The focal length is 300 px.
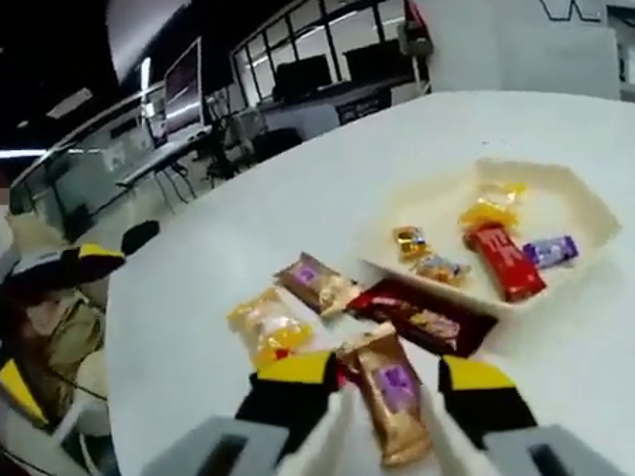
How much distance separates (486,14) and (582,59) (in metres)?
0.856

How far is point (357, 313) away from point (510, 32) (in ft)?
8.666

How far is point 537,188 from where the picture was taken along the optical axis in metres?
0.228

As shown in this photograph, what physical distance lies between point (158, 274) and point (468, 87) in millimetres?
2598

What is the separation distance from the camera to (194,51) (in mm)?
613

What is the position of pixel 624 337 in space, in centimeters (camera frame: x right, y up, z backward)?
(17.4, -6.6, -9.3)

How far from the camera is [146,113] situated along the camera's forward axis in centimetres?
501.8

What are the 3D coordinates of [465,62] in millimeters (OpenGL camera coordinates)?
(1165, 1478, -1896)

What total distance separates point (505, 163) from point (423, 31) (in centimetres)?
244.3

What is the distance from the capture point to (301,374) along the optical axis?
88mm

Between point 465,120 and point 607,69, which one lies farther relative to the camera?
point 607,69

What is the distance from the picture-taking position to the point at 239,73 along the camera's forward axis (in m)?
5.130

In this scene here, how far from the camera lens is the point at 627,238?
142 millimetres

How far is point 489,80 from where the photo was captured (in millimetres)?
1882

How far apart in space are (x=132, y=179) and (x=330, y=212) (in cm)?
50.2

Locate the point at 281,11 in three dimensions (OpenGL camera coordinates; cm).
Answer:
(-78.5, 346.8, -359.9)

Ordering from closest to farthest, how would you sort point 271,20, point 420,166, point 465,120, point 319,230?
point 319,230 < point 420,166 < point 465,120 < point 271,20

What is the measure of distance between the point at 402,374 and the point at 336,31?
436.2 cm

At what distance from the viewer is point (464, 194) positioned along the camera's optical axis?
274 mm

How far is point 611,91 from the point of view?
1.117m

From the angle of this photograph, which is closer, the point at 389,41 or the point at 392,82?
the point at 392,82

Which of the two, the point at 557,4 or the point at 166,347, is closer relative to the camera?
the point at 166,347

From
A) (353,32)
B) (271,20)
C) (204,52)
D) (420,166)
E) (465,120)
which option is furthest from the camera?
(271,20)
